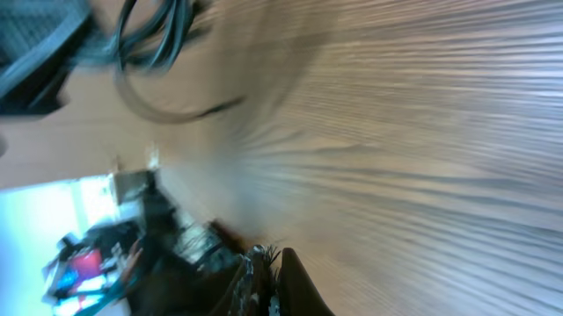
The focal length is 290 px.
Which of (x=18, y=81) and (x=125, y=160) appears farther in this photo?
(x=125, y=160)

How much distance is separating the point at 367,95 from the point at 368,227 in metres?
0.111

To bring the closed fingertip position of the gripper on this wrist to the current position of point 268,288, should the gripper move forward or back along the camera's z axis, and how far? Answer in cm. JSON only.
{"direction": "back", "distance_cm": 2.6}

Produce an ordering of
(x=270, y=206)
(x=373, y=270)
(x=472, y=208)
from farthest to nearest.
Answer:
(x=270, y=206) → (x=373, y=270) → (x=472, y=208)

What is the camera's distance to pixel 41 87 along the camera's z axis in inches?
7.24

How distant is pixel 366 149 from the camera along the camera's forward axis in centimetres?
23.2

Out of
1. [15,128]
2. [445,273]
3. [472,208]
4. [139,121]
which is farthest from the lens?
[139,121]

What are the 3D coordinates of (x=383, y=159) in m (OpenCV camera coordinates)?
(0.081, 0.002, 0.221)

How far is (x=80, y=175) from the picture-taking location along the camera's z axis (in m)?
0.762

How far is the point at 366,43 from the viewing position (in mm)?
216

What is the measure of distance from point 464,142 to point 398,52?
0.246 ft

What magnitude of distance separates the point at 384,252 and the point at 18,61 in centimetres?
28.6

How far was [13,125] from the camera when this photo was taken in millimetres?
652

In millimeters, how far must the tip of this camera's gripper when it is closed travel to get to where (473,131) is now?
146

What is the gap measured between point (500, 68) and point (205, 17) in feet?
1.285

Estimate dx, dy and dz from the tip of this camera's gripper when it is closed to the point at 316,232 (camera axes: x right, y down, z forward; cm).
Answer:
(3.9, 4.5, 20.5)

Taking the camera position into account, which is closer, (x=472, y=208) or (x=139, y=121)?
(x=472, y=208)

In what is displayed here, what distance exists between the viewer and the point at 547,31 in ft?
0.449

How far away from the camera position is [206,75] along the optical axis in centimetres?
45.6

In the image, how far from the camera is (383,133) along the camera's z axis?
0.217 metres

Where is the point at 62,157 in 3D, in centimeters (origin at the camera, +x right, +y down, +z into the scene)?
(-55.6, 0.3, 72.5)

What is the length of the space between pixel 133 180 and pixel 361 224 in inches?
30.94

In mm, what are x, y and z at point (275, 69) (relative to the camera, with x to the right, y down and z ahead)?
(-4, -94, 310)

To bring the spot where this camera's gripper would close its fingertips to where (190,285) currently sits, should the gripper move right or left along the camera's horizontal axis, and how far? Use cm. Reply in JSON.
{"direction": "left", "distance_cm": 11.0}

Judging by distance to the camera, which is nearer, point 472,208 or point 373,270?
point 472,208

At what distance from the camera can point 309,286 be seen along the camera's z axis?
2.64 inches

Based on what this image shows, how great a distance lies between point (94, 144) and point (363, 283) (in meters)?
0.773
